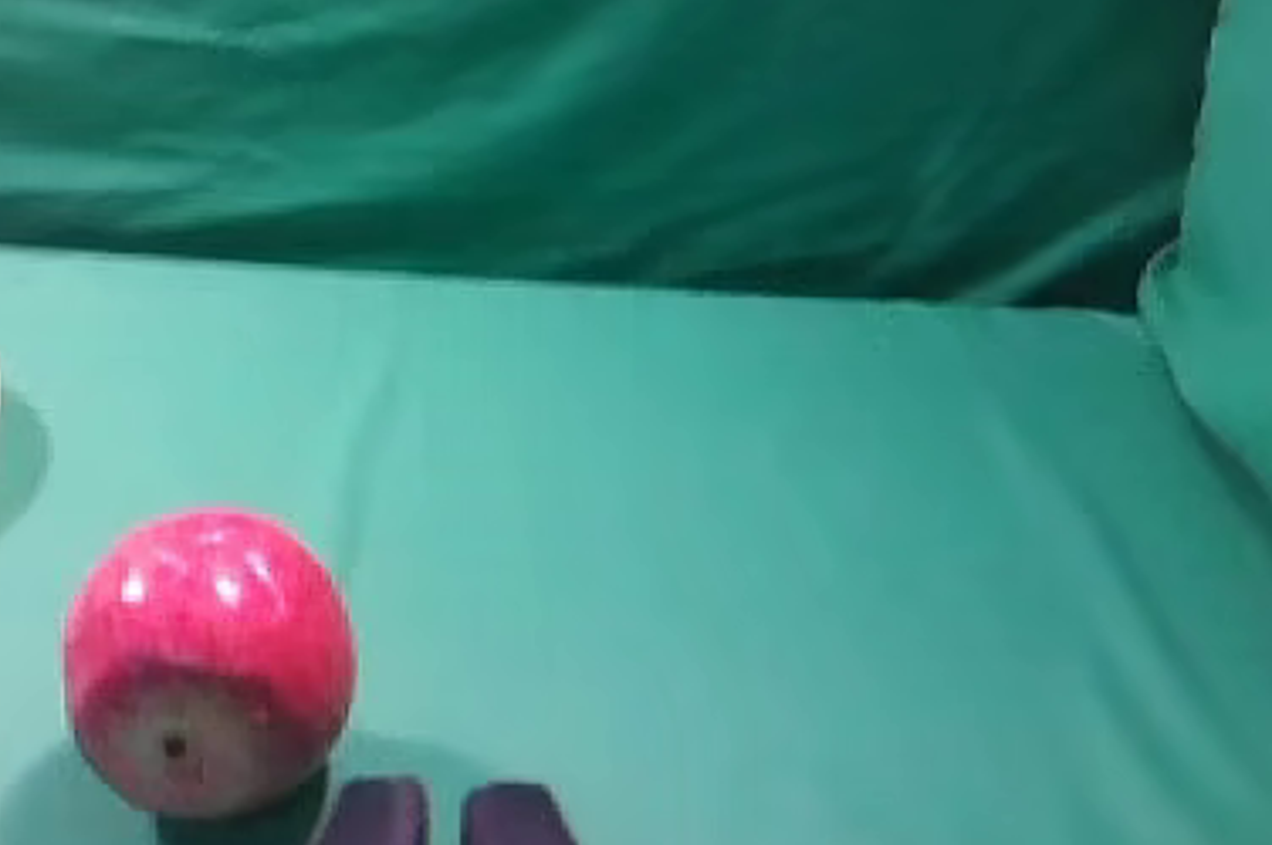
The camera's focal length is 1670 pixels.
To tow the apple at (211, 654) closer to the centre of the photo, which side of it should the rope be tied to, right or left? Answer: Right.
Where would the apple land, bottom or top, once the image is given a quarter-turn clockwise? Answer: Top.
